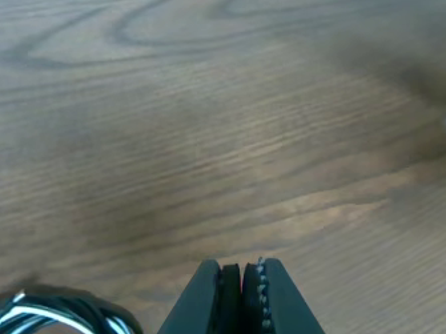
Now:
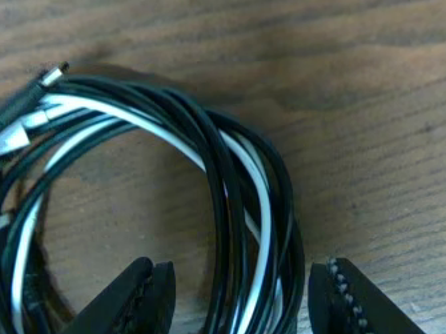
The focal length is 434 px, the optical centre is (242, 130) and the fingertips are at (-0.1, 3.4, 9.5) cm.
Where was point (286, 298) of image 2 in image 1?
out of view
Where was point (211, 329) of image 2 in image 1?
out of view
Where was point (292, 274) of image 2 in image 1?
out of view
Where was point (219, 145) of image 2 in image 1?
[106, 327]
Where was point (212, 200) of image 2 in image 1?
out of view
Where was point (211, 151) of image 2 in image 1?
[101, 331]
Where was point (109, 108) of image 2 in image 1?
[41, 311]
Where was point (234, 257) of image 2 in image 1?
out of view
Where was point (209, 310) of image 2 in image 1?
out of view
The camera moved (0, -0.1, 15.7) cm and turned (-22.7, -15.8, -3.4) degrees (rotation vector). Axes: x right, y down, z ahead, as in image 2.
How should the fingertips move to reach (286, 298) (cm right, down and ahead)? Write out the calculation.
Same point in image 1: out of view, so can't triangulate
Estimated depth ≈ 14.1 cm
Right of the camera = (x - centre x) * depth / focal length = (286 - 242) * 14.1 / 434 = 1.4 cm
Down from the camera = (y - centre y) * depth / focal length = (298 - 130) * 14.1 / 434 = 5.5 cm
Offset = (right, down, depth) - fingertips = (1.4, 5.5, 14.1) - (-0.1, 3.4, 9.5) = (1.5, 2.1, 4.6) cm
Between the fingers? no
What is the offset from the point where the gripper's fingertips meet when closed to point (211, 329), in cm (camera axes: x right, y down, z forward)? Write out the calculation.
Same point in image 1: out of view, so can't triangulate
Estimated depth ≈ 13.8 cm
Right of the camera = (x - centre x) * depth / focal length = (211 - 242) * 13.8 / 434 = -1.0 cm
Down from the camera = (y - centre y) * depth / focal length = (329 - 130) * 13.8 / 434 = 6.3 cm
Offset = (right, down, depth) - fingertips = (-1.0, 6.3, 13.8) - (-0.1, 3.4, 9.5) = (-0.9, 2.9, 4.3) cm
Between the fingers? no
